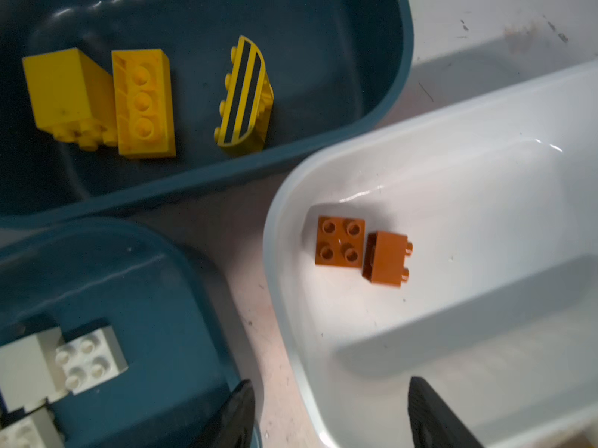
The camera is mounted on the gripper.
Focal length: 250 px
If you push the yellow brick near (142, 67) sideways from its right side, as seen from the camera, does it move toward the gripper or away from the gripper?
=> away from the gripper
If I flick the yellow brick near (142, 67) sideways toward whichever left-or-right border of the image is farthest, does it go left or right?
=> right
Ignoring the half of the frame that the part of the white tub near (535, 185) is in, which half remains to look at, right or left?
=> left
